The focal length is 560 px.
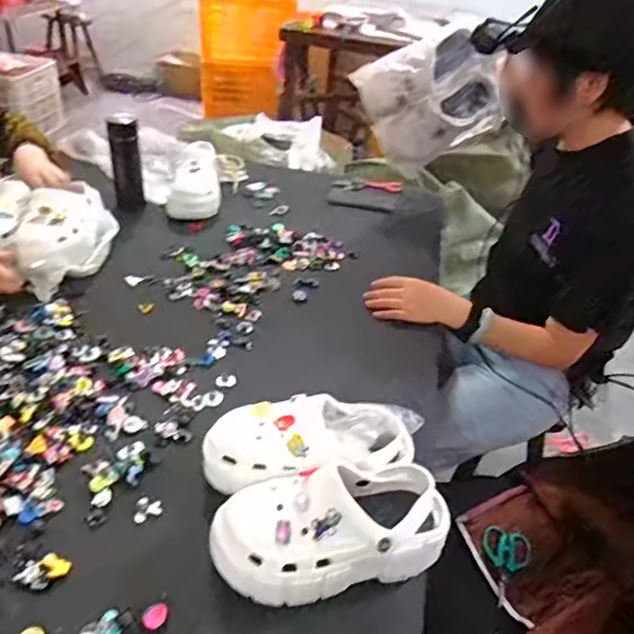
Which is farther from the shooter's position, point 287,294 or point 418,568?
point 287,294

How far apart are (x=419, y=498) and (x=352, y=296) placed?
21.11 inches

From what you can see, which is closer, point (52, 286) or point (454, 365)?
point (52, 286)

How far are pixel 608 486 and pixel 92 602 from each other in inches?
34.80

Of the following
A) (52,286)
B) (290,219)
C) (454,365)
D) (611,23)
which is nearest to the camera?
(611,23)

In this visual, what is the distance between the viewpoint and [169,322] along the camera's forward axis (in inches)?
36.63

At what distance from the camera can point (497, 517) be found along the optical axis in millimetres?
1058

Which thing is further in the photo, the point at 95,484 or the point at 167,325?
the point at 167,325

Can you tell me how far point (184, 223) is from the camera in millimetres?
1227

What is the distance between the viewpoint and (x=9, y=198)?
102.2 centimetres

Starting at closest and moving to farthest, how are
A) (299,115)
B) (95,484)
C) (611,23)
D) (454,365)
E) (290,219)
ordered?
1. (95,484)
2. (611,23)
3. (454,365)
4. (290,219)
5. (299,115)

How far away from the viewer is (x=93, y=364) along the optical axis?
83.5cm

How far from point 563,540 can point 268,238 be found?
796 mm

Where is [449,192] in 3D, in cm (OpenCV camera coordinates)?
(36.3, -34.0, 153.3)

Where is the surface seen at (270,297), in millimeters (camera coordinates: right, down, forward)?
(-85, -35, 1012)

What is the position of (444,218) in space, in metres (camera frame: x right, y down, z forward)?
(0.357, -0.277, 1.573)

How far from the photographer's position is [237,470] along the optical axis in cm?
65.4

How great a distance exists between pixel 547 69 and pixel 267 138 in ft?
2.491

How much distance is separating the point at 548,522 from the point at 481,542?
140mm

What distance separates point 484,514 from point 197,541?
64.0 centimetres

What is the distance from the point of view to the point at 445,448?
45.34 inches

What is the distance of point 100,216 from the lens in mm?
1066

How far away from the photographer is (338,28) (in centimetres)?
247.8
